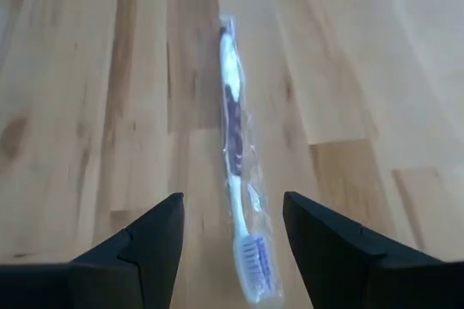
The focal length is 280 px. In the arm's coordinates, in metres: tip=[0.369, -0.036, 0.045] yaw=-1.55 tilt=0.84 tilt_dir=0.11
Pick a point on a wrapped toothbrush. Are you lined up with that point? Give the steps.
Wrapped toothbrush: at (237, 189)
Where the gripper would land if it went straight down: (240, 230)
Error right in the picture ≈ -0.001 m
Error up in the picture ≈ 0.024 m
Picture right, in the arm's axes = (cos(yaw), sin(yaw)) = (cos(-1.55), sin(-1.55)) = (0.021, -1.000)
Picture up, in the arm's axes = (-sin(yaw), cos(yaw)) = (1.000, 0.021)
Move = error right * picture right + error up * picture up = -0.001 * (0.021, -1.000) + 0.024 * (1.000, 0.021) = (0.024, 0.002) m
Goal = tip + move = (0.369, -0.036) + (0.024, 0.002) = (0.393, -0.034) m
Distance to move = sqrt(0.024^2 + 0.002^2) = 0.024 m
Lined up (within 0.02 m)? 0.024 >= 0.02, so no
